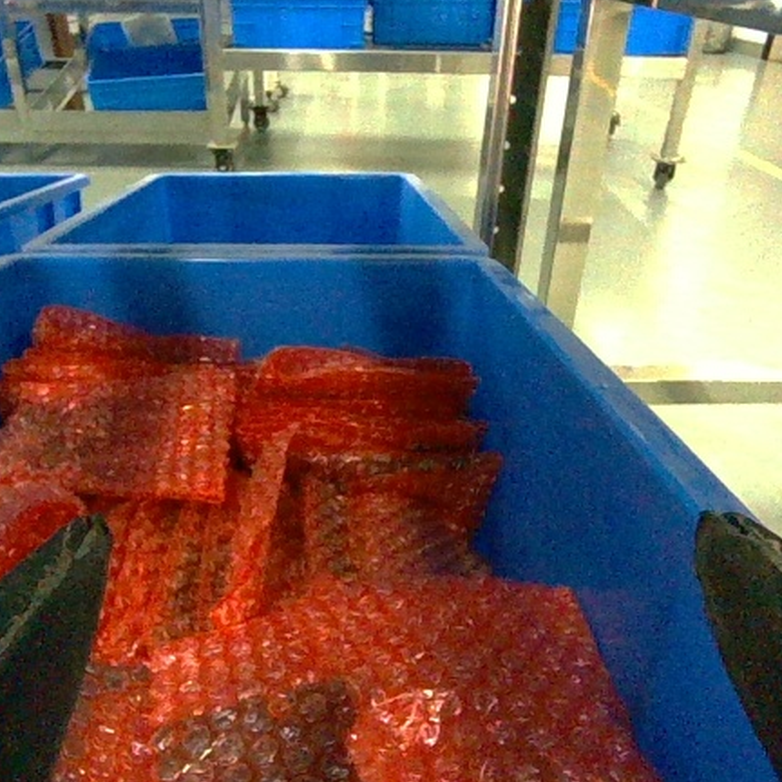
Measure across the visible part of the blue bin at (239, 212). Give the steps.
Physical size ≈ 34.0 cm
Endpoints: (88, 212), (455, 214)
Size in pixels = √((455 - 88)² + (214 - 212)²) = 367 px
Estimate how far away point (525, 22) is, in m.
0.695
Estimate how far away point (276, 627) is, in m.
0.261
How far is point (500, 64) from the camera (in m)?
0.724
